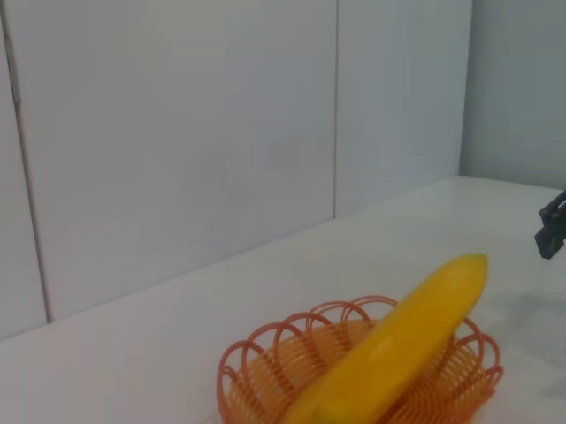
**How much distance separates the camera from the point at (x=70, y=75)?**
409 mm

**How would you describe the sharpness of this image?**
Soft and slightly blurred.

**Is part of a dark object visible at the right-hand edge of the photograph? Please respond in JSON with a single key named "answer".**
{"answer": "yes"}

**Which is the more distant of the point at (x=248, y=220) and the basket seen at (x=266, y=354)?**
the point at (x=248, y=220)

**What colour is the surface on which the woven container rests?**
The surface is white.

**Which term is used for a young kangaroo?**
A young kangaroo is called a joey.

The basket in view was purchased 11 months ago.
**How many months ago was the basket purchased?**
The basket was purchased 11 months ago.

